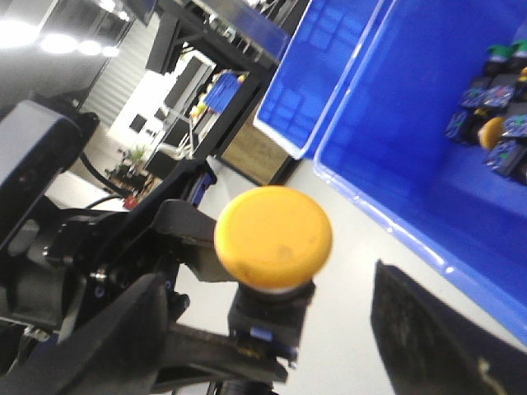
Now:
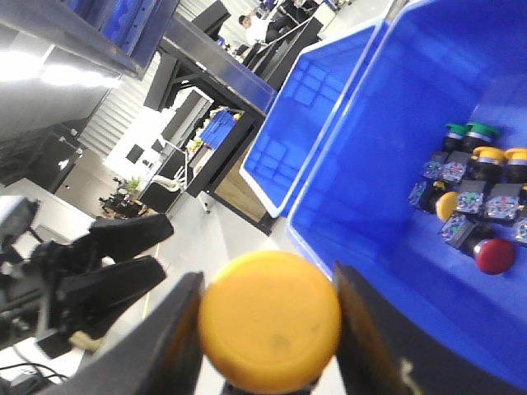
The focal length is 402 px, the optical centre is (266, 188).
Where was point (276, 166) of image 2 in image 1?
[291, 116]
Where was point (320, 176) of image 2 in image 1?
[350, 109]
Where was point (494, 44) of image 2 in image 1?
out of view
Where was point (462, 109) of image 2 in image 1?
[504, 31]
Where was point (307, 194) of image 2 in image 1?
[336, 129]
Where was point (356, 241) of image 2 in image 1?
[388, 180]
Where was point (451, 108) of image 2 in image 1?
[492, 30]
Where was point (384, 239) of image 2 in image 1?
[417, 177]
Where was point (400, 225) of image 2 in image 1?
[435, 161]
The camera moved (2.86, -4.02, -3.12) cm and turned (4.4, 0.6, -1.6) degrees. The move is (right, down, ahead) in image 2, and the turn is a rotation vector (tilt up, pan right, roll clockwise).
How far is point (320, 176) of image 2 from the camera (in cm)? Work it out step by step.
In image 1: (350, 109)
Lens distortion: small
Without the rotation = (350, 109) rotated by (-4.4, -0.6, 1.6) degrees = (346, 143)
Parallax in y = 143 - 176 = -33 px
Pixels from centre = 143 - 188 = -45 px
Depth = (focal length * move down - pixels from centre * move ahead) / parallax = (402 * (-4.02) - (-45) * (-3.12)) / (-33) = (-1616.04 - 140.4) / (-33) = -1756.44 / (-33) = 53.2 cm
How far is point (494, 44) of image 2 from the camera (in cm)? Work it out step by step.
In image 1: out of view, so can't triangulate
Estimated depth ~ 46.6 cm
